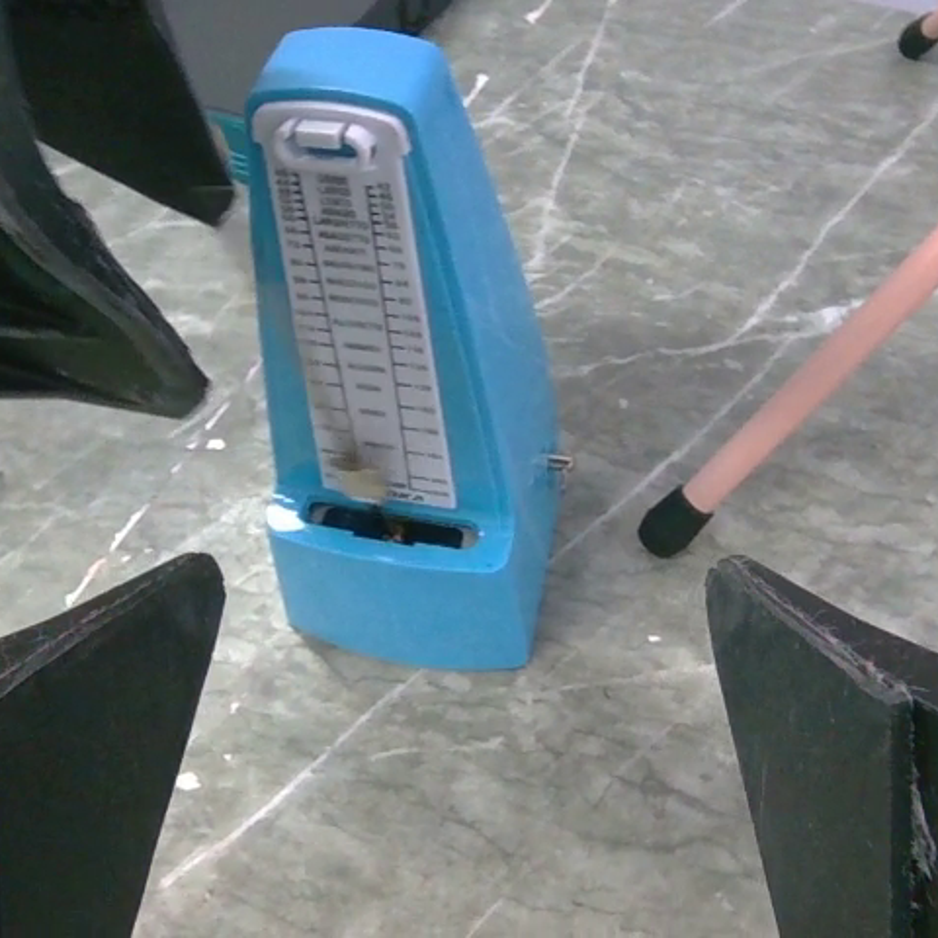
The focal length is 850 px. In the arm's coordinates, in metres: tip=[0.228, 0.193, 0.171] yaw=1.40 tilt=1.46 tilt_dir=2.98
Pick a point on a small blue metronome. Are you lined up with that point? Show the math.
Small blue metronome: pixel (413, 509)
Where the gripper would land if it went straight down: (513, 793)
Offset right in the picture ≈ -0.026 m
Offset up in the picture ≈ 0.068 m
Picture right, in the arm's axes = (cos(yaw), sin(yaw)) = (cos(1.40), sin(1.40)) = (0.170, 0.985)
Picture up, in the arm's axes = (-sin(yaw), cos(yaw)) = (-0.985, 0.170)
Move = offset right * picture right + offset up * picture up = -0.026 * (0.170, 0.985) + 0.068 * (-0.985, 0.170) = (-0.071, -0.014) m
Target = tip + move = (0.228, 0.193) + (-0.071, -0.014) = (0.157, 0.179) m
Distance to move = sqrt((-0.071)^2 + (-0.014)^2) = 0.072 m
Lined up (within 0.02 m)? 0.072 >= 0.02, so no
